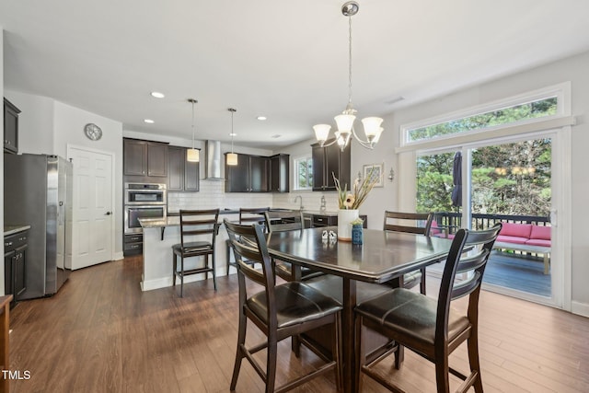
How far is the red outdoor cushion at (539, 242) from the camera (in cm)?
298.0
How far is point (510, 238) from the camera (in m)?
3.211
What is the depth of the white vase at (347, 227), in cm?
188.2
